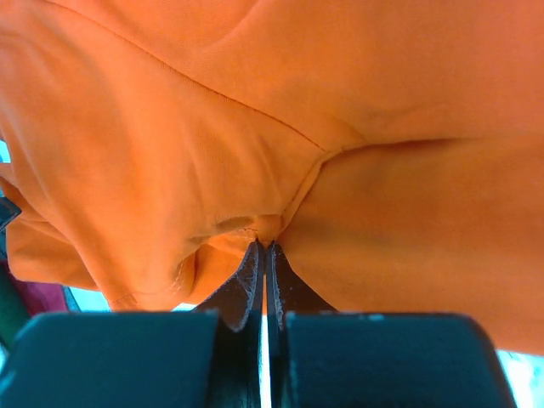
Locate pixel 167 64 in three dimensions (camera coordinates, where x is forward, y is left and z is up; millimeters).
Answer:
(121, 38, 52)

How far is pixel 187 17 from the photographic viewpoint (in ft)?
0.378

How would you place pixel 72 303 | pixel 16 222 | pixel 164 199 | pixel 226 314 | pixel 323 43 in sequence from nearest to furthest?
pixel 226 314, pixel 323 43, pixel 164 199, pixel 16 222, pixel 72 303

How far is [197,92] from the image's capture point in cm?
12.0

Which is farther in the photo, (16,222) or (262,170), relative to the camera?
(16,222)

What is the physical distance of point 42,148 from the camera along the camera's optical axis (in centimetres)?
16.6

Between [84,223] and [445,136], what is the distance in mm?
173

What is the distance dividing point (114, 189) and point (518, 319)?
17.6 centimetres

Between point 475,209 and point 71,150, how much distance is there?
17.7 cm

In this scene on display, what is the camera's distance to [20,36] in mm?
154

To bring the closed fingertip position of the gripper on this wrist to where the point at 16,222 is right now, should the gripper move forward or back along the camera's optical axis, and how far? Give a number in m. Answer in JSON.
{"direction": "forward", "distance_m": 0.051}

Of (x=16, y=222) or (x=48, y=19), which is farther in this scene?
(x=16, y=222)

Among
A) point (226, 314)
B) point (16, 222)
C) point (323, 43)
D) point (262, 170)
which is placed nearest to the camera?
point (226, 314)

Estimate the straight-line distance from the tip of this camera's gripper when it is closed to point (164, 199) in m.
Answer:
0.051

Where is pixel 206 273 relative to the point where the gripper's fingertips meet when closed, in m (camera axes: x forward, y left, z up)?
(0.019, 0.031, -0.014)

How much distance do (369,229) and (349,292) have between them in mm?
31

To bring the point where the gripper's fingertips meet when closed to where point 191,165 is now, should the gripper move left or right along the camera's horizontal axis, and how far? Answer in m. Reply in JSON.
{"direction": "left", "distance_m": 0.029}

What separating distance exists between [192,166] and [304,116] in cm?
4.9

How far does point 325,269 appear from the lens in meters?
0.136

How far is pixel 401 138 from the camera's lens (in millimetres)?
105

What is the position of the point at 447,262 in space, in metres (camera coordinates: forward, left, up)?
(0.117, -0.063, -0.020)

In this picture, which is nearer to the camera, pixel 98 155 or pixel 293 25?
pixel 293 25

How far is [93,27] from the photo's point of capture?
0.129m

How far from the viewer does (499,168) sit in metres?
0.105

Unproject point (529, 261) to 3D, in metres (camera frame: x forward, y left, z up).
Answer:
(0.107, -0.084, -0.018)

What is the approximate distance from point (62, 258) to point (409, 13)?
0.226 m

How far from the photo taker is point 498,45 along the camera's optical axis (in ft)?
0.283
